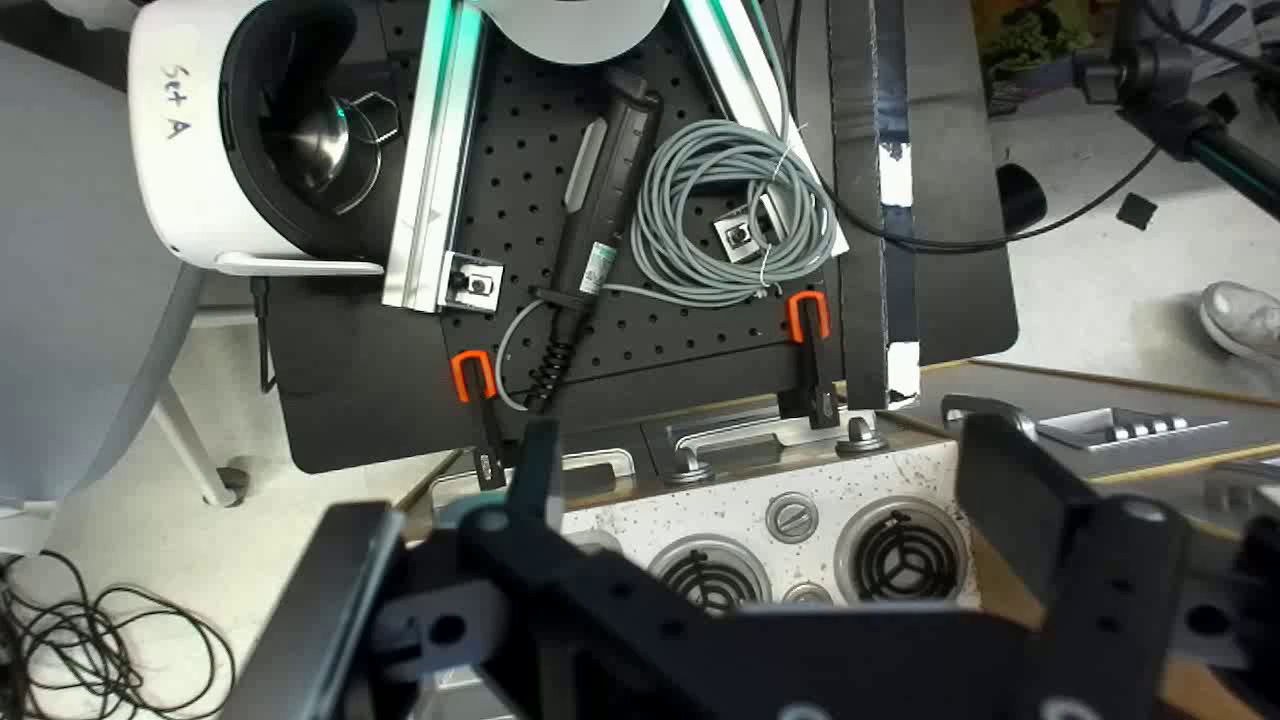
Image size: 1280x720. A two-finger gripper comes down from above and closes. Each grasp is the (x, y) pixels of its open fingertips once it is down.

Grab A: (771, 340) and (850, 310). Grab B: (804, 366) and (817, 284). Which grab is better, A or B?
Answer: A

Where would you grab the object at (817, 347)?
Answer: [[775, 394], [865, 380]]

